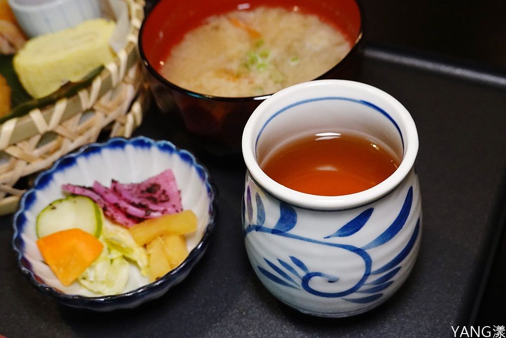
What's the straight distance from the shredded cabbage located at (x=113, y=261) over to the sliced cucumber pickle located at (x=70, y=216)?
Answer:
0.032 metres
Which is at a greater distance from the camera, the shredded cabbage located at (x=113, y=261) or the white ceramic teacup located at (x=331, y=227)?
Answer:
The shredded cabbage
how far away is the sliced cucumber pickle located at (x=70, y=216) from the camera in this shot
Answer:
0.332 metres
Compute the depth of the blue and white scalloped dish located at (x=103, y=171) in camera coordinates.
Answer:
0.356 metres
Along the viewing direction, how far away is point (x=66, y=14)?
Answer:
0.396 metres
